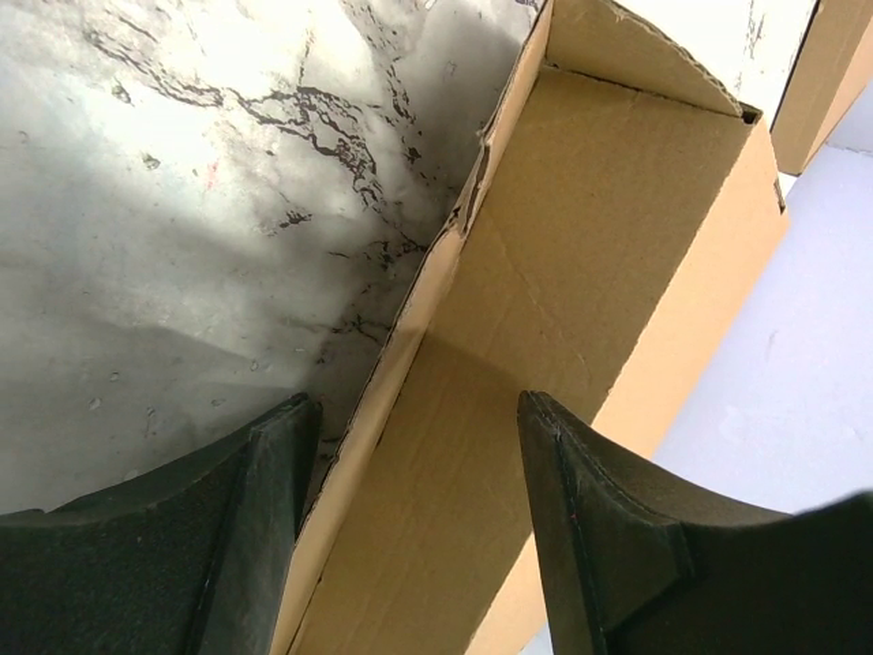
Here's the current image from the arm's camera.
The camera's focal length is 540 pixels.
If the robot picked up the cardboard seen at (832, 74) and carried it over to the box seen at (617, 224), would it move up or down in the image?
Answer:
Down
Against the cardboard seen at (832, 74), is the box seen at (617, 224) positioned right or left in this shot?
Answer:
Left
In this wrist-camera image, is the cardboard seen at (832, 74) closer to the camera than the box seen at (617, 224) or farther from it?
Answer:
Farther
